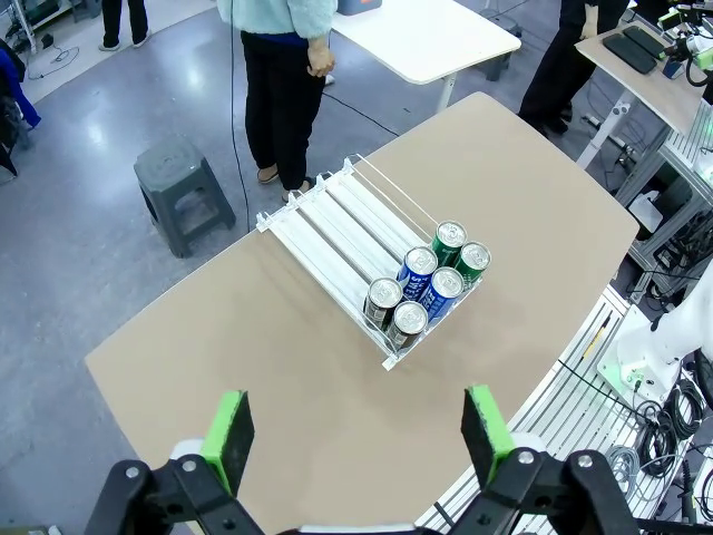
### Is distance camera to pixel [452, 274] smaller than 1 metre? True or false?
True

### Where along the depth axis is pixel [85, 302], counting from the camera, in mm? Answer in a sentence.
The distance from the camera to pixel [85, 302] is 1544 millimetres.

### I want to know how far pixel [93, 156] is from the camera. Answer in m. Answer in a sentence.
The camera sees pixel [93, 156] at a depth of 1.927 metres.

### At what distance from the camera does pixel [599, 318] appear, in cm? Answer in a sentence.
Looking through the camera, pixel [599, 318] is about 90.3 centimetres away.

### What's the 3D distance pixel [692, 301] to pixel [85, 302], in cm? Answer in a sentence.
The vector from pixel [692, 301] to pixel [85, 302] has a length of 215.7 centimetres.

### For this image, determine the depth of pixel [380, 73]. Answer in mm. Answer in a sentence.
In camera coordinates, pixel [380, 73] has a depth of 2422 millimetres.

